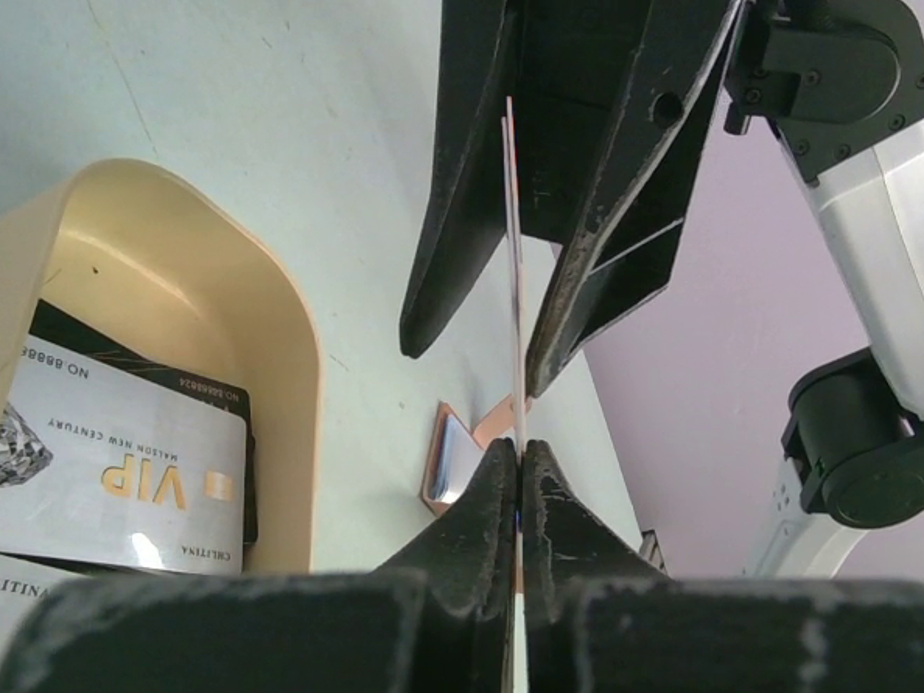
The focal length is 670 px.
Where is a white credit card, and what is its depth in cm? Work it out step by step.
Position in the image: (114, 473)
Opposite edges: (98, 563), (155, 385)
Size in pixels = √((155 - 98)² + (563 - 385)²) = 187 px
Real size ≈ 5.3 cm
Distance from the camera = focal length · real size / size in pixels = 670 · 5.3 / 187 = 19.0 cm
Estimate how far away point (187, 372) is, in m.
0.212
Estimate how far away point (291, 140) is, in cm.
35.6
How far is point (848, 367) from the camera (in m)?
0.436
